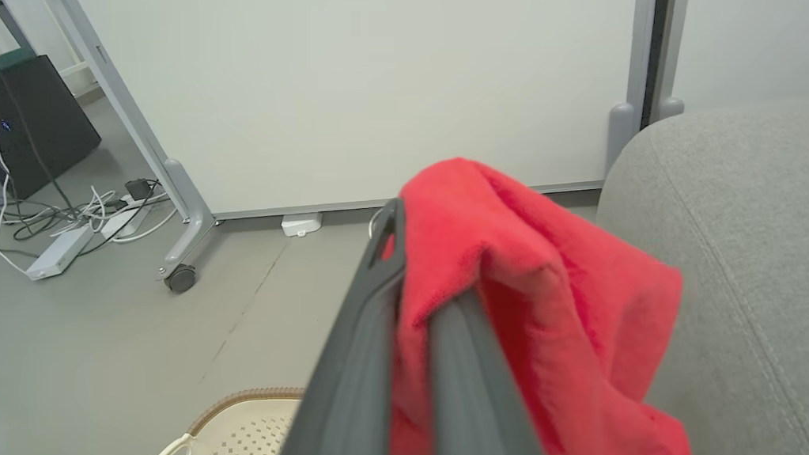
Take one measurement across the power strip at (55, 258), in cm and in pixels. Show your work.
Real size ≈ 20.2 cm
Endpoints: (35, 280), (87, 225)
Apparent size = √((87 − 35)² + (280 − 225)²) = 76 px
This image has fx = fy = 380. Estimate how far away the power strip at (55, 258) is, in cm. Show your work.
Distance = focal length × real size / apparent size = 380 × 20.2 / 76 = 101.0 cm
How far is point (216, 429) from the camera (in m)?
0.44
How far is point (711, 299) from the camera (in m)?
0.25
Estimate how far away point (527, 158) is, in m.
0.77
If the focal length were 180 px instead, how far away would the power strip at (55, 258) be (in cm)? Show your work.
Distance = focal length × real size / apparent size = 180 × 20.2 / 76 = 47.8 cm
